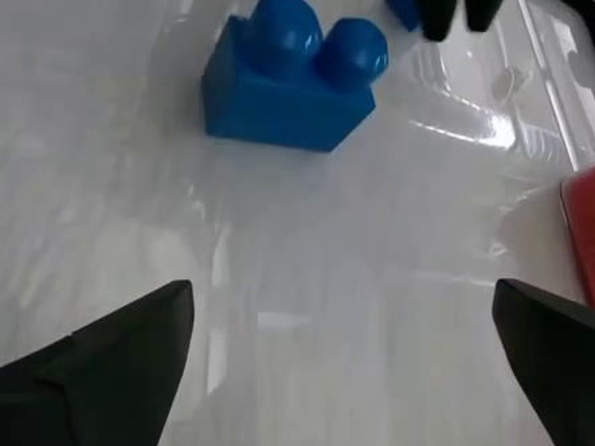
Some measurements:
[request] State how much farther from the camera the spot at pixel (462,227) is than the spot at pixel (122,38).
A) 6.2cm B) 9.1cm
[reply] A) 6.2cm
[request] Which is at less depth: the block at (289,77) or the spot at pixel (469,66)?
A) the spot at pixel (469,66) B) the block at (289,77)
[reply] B) the block at (289,77)
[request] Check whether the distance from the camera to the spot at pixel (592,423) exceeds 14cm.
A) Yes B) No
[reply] B) No
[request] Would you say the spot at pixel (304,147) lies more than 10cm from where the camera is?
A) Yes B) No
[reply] A) Yes
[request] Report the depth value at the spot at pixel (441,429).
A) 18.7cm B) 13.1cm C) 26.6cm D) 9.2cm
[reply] A) 18.7cm
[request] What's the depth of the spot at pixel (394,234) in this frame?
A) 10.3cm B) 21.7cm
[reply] B) 21.7cm
